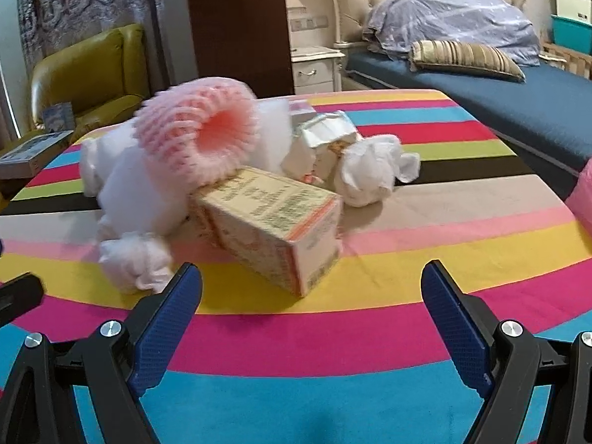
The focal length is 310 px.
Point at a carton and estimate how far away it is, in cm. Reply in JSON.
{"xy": [280, 225], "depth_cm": 16.1}
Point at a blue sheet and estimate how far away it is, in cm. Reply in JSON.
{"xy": [558, 101], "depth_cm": 87.3}
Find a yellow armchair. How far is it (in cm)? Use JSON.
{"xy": [87, 81], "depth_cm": 122.7}
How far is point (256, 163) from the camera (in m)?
0.248
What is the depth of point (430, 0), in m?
1.430
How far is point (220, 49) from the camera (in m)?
0.746
